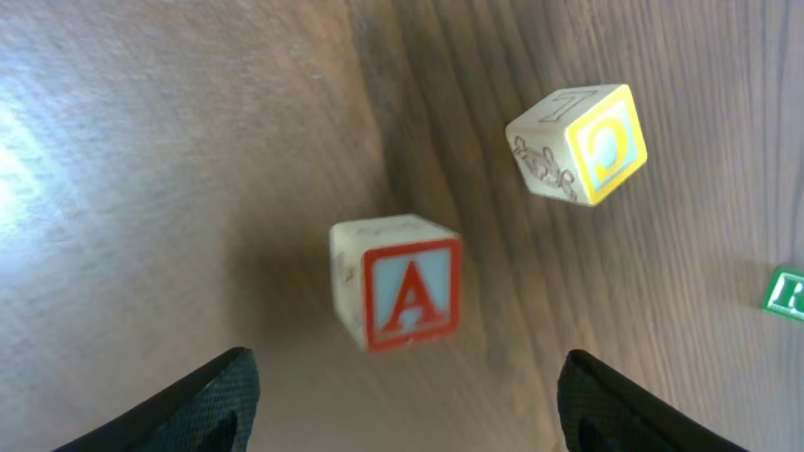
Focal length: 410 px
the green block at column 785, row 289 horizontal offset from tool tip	24.2 cm right
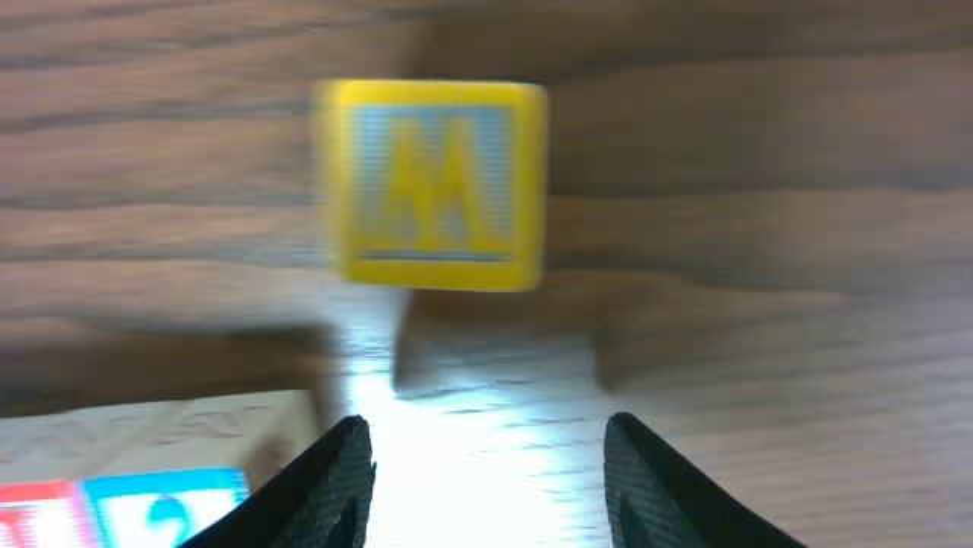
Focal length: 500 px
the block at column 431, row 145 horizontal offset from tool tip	0.7 cm left
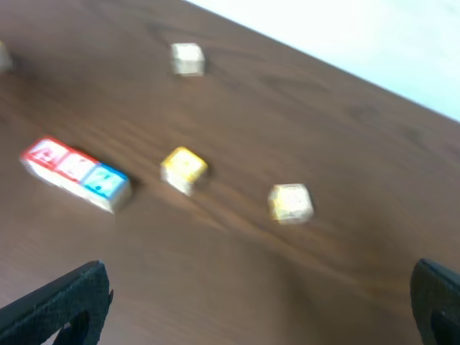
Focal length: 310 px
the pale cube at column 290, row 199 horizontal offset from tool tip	3.6 cm right
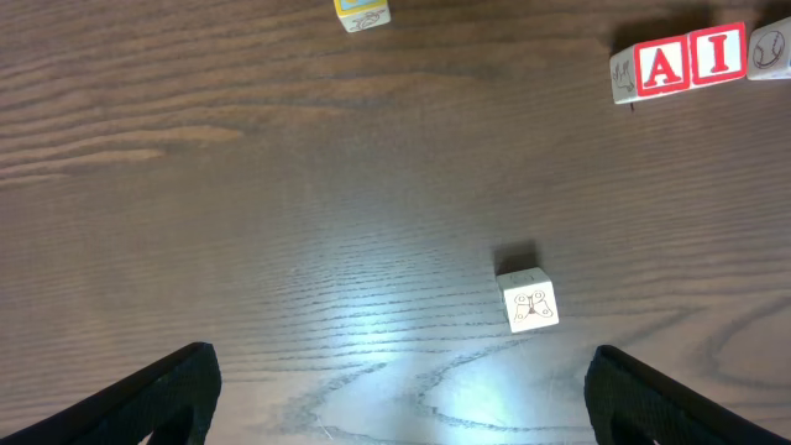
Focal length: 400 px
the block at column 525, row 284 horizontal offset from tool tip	7.9 cm right
